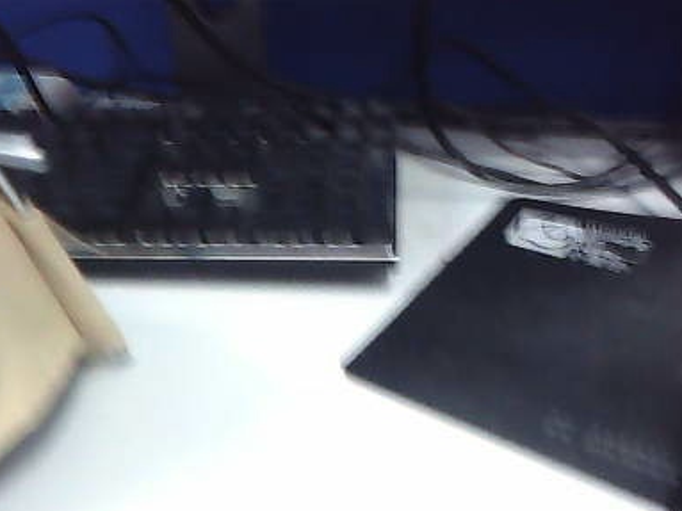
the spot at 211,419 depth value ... 34.9 centimeters.
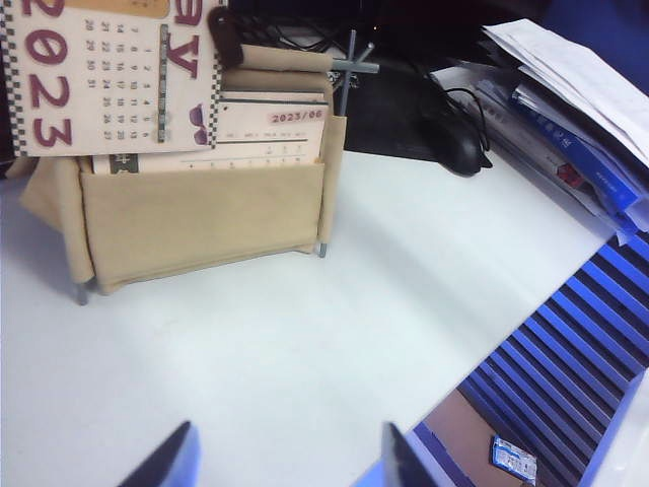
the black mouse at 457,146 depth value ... 60.1 centimeters.
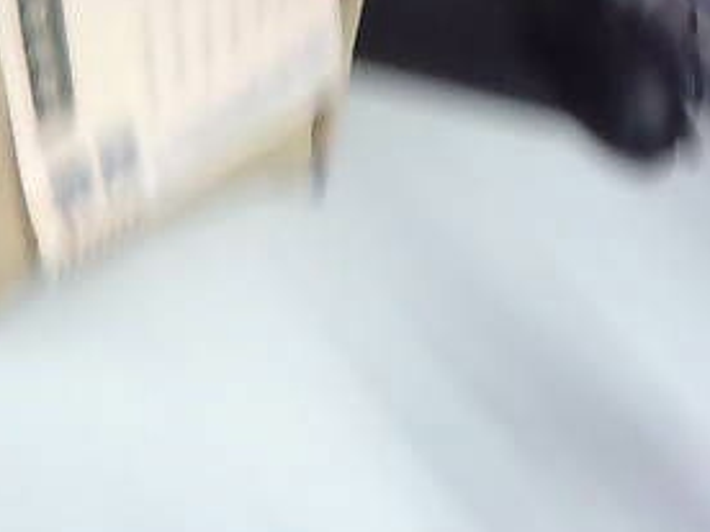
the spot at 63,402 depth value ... 34.9 centimeters.
